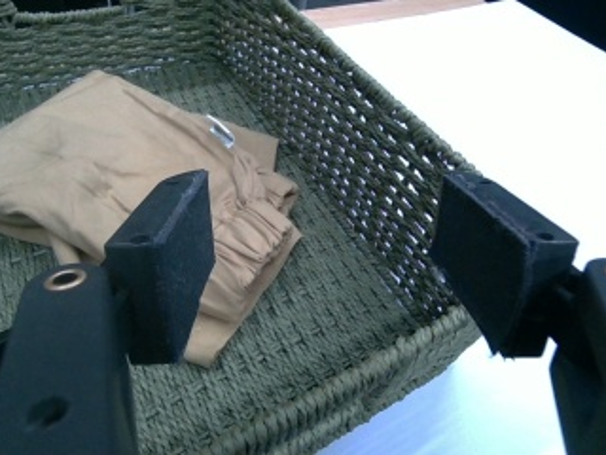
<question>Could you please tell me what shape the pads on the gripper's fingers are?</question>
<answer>The pads are block-like, with roughly rectangular faces.</answer>
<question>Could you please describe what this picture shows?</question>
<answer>A tan piece of clothing with a gathered edge lies in a dark green woven basket on a white surface, with the black fingers of a gripper in the foreground.</answer>
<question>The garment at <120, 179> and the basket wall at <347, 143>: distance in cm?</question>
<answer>15.4</answer>
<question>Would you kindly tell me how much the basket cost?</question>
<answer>I'm sorry, but the basket's price can't be told from the photo.</answer>
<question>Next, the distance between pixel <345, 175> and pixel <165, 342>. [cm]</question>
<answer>22.2</answer>
